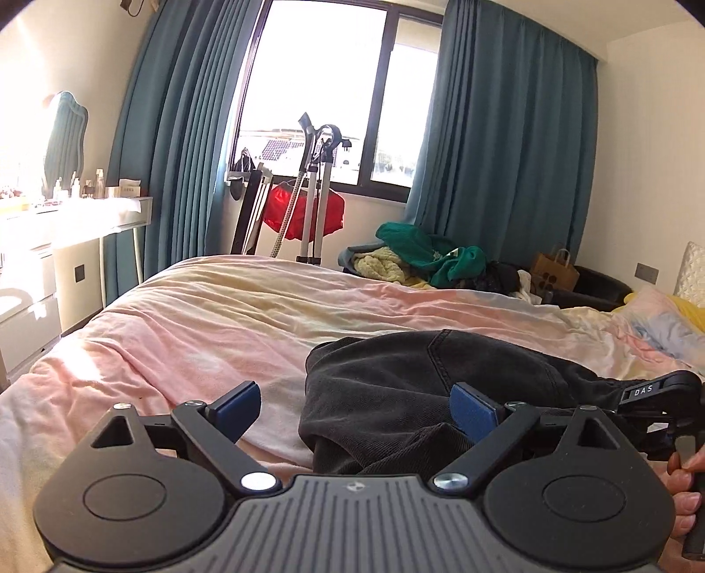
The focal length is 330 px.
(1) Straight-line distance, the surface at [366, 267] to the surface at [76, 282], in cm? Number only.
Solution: 169.3
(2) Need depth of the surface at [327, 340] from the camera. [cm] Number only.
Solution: 49.2
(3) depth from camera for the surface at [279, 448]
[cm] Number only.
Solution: 26.3
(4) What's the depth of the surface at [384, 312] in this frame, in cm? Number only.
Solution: 63.0
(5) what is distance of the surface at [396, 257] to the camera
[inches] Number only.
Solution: 64.4
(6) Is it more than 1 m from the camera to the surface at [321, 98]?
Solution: Yes
